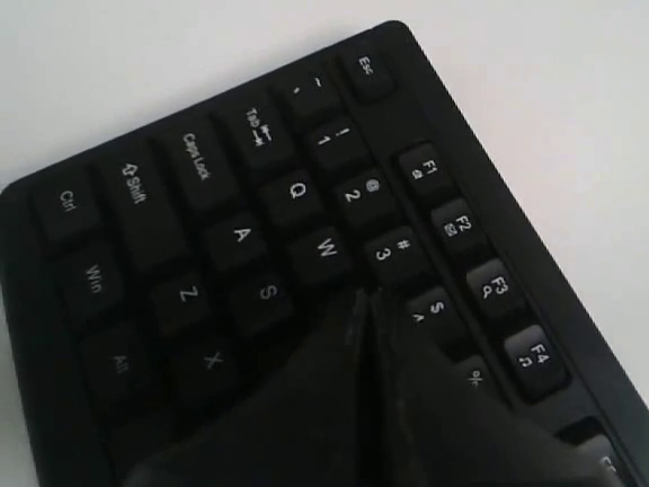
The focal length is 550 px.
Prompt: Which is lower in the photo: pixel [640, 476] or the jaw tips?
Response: pixel [640, 476]

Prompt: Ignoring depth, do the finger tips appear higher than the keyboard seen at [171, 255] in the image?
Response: no

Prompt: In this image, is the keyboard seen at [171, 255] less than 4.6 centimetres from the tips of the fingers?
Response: no

